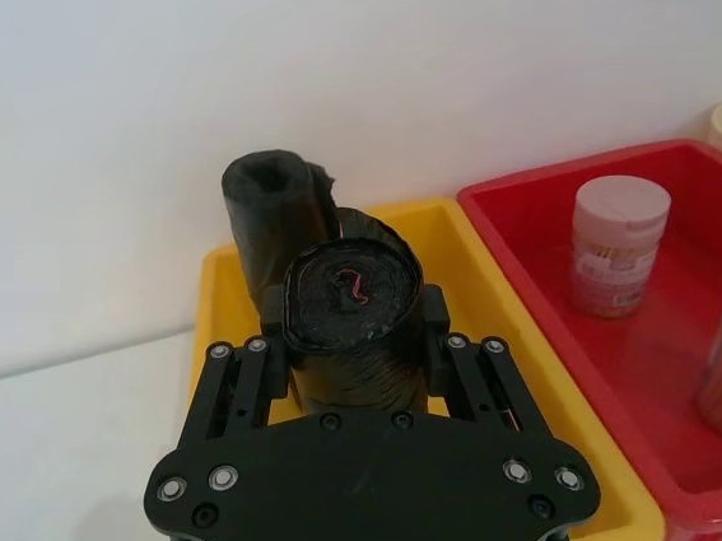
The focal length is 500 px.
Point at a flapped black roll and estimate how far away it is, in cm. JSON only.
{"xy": [353, 292], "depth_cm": 16.8}
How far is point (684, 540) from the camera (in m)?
0.19
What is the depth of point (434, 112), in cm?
33.5
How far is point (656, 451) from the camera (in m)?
0.27
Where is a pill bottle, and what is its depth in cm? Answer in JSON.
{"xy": [622, 210], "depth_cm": 30.2}
